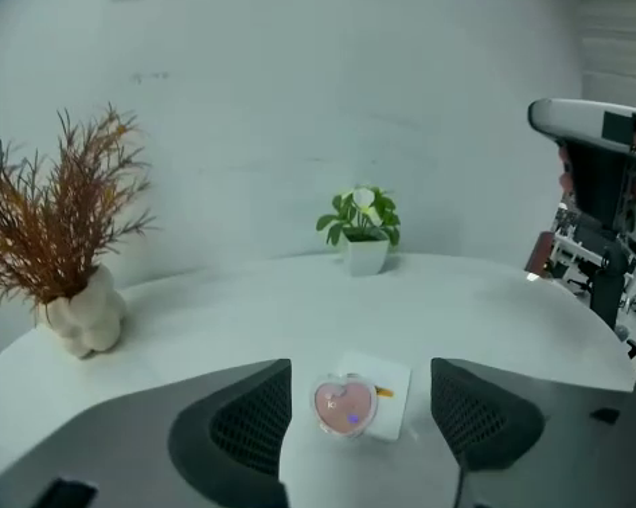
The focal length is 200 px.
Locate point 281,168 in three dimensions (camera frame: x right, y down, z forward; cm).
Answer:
(-6.3, -14.0, 32.9)

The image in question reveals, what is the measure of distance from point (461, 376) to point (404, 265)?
34.4cm

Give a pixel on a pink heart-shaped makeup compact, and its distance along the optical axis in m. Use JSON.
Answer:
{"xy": [343, 405], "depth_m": 0.142}

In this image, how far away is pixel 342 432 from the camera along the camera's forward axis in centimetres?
12.3

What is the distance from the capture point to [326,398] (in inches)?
5.94

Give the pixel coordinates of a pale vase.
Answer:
[86,317]

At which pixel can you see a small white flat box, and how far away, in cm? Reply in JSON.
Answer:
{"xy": [389, 390], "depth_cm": 15.3}

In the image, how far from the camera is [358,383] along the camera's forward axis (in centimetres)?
15.9

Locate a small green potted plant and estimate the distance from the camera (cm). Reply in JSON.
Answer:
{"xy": [361, 227], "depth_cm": 30.7}

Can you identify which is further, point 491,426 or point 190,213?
point 190,213

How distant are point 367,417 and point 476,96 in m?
0.675

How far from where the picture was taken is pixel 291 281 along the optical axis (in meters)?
0.330

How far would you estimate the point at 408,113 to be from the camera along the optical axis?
33.4cm

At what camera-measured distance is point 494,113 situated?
1.220 ft

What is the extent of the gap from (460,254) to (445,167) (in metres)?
0.314

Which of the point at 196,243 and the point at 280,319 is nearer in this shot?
the point at 280,319

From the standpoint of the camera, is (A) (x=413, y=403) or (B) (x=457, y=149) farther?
(B) (x=457, y=149)

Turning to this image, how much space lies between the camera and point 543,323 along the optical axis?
194 millimetres

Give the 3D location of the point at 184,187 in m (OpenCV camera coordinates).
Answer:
(-0.211, -0.103, 0.297)

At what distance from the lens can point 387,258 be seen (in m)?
0.405

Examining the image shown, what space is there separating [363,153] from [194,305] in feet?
1.232
